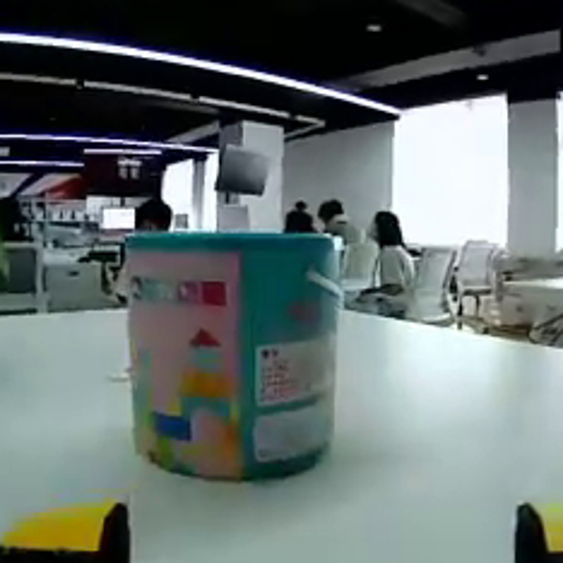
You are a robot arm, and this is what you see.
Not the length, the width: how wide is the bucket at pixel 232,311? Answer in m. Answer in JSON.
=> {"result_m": 0.17}
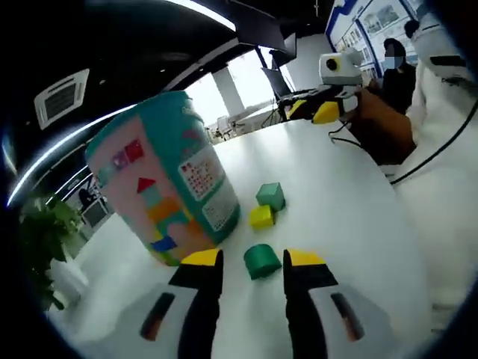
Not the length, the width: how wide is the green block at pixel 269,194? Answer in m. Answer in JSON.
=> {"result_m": 0.04}
